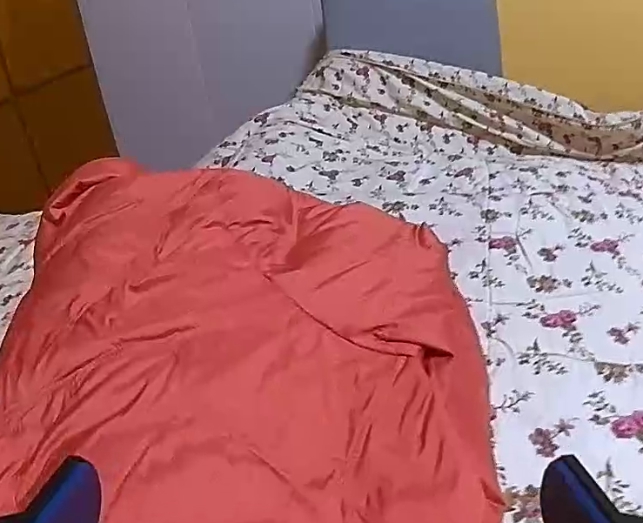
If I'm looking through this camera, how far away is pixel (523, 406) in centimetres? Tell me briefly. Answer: Pixel (523, 406) is at a depth of 31.0 cm.
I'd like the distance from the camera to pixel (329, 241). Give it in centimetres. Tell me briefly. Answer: Looking through the camera, pixel (329, 241) is about 30.3 cm away.
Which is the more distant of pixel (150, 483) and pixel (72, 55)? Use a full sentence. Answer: Of pixel (150, 483) and pixel (72, 55), the more distant from the viewpoint is pixel (72, 55).
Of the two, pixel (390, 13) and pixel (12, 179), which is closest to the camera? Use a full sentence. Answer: When pixel (390, 13) and pixel (12, 179) are compared by distance to the camera, the closer is pixel (390, 13).
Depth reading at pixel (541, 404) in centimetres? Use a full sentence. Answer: Relative to the camera, pixel (541, 404) sits at a depth of 30.8 cm.
